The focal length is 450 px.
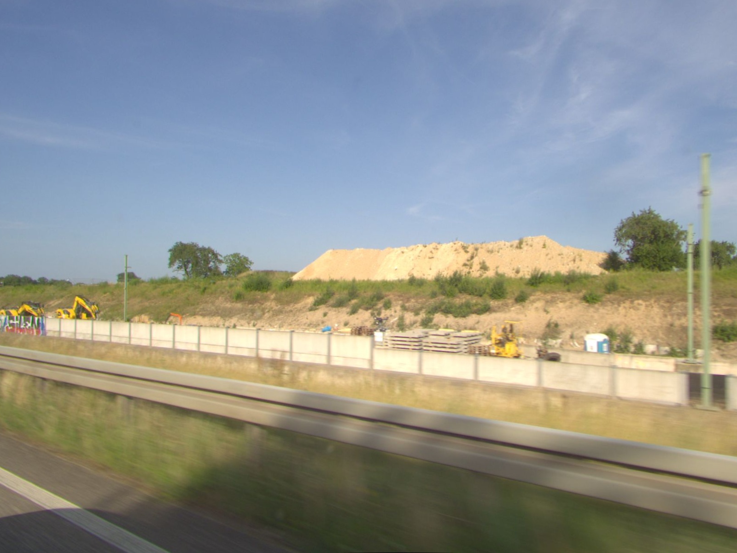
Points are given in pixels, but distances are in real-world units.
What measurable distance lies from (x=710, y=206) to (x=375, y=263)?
6519 centimetres

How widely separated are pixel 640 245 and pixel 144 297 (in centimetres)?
7713

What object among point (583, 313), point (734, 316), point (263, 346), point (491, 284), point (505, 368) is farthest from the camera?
point (491, 284)

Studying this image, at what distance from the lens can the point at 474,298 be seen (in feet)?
164

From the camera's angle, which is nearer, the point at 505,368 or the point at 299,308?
the point at 505,368

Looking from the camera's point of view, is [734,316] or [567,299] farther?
[567,299]

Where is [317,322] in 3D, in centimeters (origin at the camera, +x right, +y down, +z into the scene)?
(-630, 552, 5644)

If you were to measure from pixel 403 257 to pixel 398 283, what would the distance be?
17.7m

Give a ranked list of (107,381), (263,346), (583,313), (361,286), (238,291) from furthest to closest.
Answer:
1. (238,291)
2. (361,286)
3. (583,313)
4. (263,346)
5. (107,381)

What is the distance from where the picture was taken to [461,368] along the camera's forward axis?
58.7 ft

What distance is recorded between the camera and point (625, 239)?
2322 inches

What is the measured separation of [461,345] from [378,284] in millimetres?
30579

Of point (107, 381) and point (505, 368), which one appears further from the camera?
point (505, 368)

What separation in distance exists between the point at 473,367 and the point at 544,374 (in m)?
2.76

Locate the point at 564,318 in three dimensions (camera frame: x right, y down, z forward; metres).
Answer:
(18.34, 3.74, 41.20)

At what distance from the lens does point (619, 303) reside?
132 ft

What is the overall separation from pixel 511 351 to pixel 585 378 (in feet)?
48.5

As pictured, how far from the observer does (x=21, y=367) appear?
6.12 meters

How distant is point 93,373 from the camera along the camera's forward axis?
5.19 m

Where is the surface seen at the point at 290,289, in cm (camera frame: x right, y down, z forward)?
(-1163, 191, 6892)

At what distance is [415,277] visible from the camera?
5782cm

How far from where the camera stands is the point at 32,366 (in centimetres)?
583

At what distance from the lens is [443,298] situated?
5012 cm
